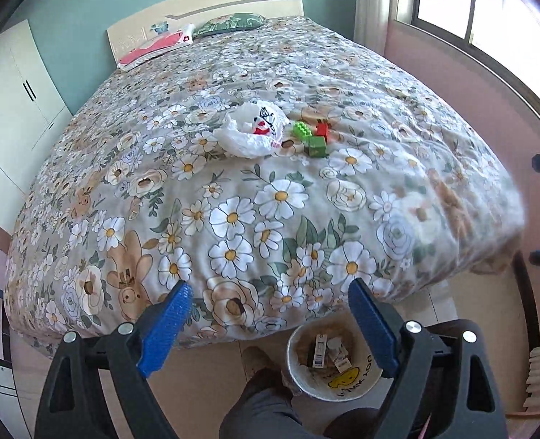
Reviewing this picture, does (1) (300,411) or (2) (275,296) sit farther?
(1) (300,411)

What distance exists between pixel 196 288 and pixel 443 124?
712mm

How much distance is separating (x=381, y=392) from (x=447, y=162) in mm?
789

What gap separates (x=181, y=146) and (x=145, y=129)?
18.8cm

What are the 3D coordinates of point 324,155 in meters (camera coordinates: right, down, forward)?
(0.102, -0.120, 0.396)

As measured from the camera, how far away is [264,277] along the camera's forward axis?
29.5 centimetres

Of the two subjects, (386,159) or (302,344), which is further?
(302,344)

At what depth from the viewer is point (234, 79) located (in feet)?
2.083

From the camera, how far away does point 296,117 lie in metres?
0.478

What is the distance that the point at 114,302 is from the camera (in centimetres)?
28.4

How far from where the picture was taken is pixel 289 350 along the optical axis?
452 millimetres

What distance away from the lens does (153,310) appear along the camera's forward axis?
0.083m

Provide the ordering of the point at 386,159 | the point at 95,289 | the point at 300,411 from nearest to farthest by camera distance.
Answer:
the point at 95,289, the point at 386,159, the point at 300,411

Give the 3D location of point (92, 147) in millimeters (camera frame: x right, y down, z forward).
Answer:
(-638, -262, 572)

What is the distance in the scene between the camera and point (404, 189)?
32.8 cm

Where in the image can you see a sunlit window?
(487, 16)

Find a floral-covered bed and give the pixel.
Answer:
[269,185]

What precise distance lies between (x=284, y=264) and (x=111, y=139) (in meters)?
0.673

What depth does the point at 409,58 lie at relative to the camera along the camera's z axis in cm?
110.4
